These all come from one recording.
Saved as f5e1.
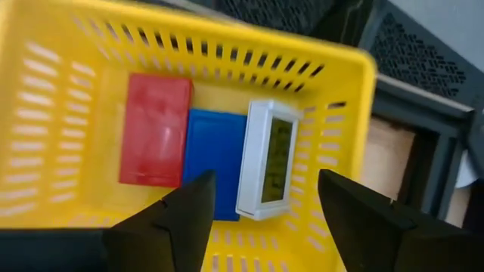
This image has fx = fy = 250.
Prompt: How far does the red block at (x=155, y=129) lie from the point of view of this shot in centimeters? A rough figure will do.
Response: 14

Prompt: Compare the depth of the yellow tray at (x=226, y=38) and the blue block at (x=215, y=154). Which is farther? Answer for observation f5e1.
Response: blue block

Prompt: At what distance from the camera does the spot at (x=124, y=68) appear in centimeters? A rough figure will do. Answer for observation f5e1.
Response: 15

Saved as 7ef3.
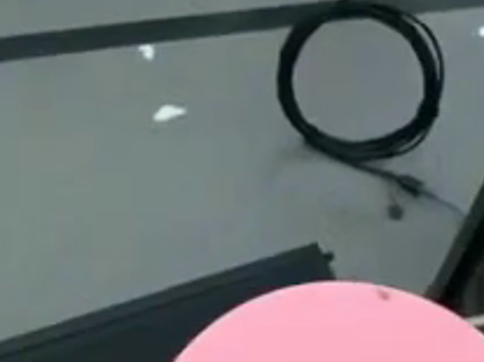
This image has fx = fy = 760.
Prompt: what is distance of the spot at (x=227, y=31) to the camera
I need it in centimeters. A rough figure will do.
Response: 158

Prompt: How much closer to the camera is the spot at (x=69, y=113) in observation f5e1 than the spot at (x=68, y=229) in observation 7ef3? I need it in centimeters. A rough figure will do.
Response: 113

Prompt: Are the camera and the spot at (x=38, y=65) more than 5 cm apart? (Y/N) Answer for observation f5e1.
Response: Y

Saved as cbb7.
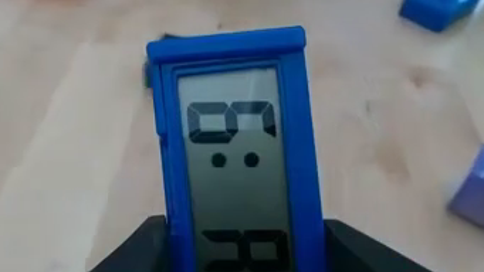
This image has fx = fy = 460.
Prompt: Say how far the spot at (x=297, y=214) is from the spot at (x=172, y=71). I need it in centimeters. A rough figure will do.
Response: 4

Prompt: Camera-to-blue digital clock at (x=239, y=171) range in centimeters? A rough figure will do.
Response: 10

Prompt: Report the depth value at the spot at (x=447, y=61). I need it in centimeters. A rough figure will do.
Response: 32

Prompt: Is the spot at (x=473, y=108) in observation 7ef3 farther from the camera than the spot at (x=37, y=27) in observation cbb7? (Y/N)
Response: Y

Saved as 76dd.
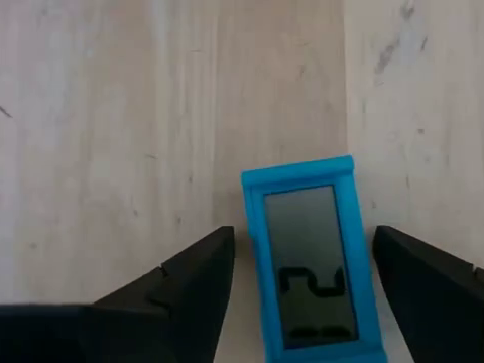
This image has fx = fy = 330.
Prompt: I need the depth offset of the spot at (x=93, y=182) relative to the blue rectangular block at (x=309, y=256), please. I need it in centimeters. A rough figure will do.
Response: 3

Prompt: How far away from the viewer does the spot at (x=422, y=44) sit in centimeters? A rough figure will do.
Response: 11

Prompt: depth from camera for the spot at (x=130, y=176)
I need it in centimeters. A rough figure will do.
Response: 12

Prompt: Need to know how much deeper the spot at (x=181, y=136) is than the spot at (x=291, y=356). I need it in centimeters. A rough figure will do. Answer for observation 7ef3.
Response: 132

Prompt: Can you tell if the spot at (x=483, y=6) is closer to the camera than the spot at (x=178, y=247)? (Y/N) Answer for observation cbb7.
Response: N

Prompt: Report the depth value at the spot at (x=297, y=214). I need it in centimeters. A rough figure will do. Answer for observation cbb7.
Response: 10

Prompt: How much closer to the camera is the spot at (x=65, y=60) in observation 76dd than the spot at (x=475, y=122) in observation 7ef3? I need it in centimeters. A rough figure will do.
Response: 133

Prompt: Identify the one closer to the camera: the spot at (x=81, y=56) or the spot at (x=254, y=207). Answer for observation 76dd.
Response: spot at (x=254, y=207)

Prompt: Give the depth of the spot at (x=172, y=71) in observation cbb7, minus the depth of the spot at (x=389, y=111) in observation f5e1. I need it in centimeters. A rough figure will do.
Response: -6

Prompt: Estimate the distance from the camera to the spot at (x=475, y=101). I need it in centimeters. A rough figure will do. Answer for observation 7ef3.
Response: 150

